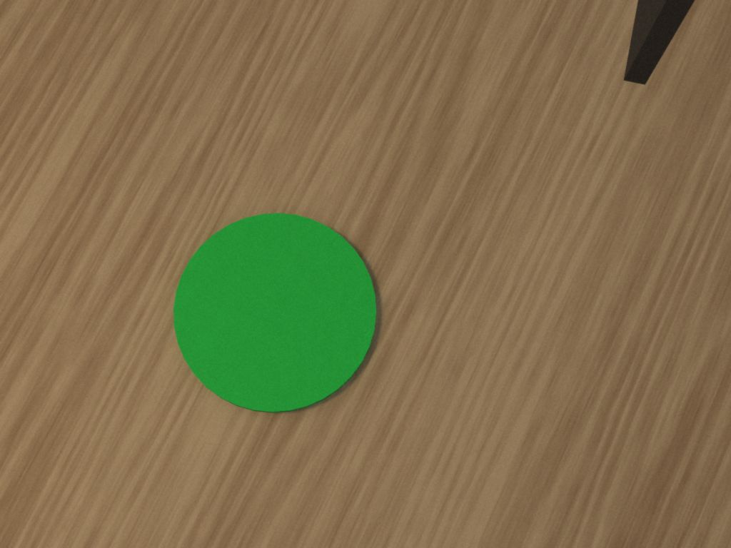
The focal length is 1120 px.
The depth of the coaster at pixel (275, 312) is 485 millimeters.
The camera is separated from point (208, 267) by 490 millimeters.
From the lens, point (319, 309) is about 485 millimeters away.
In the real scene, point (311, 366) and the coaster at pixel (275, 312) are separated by 28 millimeters, point to point.
